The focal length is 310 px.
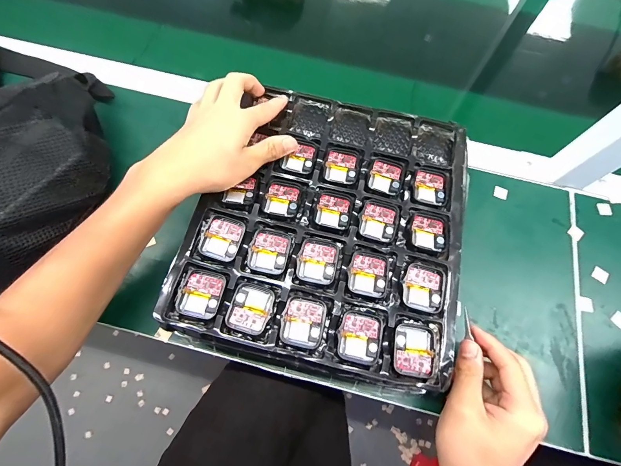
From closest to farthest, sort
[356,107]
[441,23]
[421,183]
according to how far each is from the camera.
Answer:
[421,183]
[356,107]
[441,23]

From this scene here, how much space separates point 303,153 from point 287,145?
2.7 cm

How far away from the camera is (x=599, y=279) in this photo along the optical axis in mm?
366

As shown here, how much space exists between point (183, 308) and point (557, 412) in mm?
385

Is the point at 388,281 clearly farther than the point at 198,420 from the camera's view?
No

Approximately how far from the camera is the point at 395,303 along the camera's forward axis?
28.7cm

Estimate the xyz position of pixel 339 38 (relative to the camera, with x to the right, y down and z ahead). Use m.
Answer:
(0.110, -0.740, 1.189)

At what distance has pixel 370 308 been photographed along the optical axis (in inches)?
11.29

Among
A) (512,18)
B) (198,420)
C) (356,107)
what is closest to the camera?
(356,107)

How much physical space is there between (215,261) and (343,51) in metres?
1.195

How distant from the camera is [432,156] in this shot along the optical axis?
35.1 centimetres

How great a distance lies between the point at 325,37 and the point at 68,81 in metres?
1.080

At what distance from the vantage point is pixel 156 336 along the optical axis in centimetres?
32.5

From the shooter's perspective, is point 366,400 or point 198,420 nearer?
point 198,420

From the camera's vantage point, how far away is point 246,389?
1.397ft

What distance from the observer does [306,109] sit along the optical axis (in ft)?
1.235

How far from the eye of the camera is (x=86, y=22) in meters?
0.454

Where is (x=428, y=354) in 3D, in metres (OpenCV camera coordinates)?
(0.103, 0.106, 0.273)

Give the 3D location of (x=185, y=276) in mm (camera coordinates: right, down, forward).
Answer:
(-114, 40, 285)

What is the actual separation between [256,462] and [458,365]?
0.962ft

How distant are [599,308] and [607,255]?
7.2 cm

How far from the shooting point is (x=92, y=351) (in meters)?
0.936

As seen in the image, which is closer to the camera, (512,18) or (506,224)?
(506,224)
